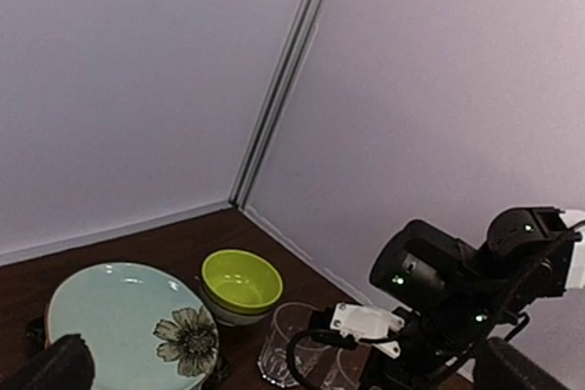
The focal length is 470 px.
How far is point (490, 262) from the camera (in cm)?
35.1
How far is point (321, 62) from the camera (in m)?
0.864
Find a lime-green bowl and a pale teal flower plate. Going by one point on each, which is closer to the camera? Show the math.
Lime-green bowl: at (242, 281), depth ≈ 65.4 cm
Pale teal flower plate: at (147, 329), depth ≈ 48.9 cm
Comparison: 48.9 < 65.4
Closer to the camera: pale teal flower plate
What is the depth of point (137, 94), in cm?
65.4
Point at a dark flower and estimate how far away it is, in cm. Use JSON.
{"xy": [190, 336], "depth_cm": 50.0}
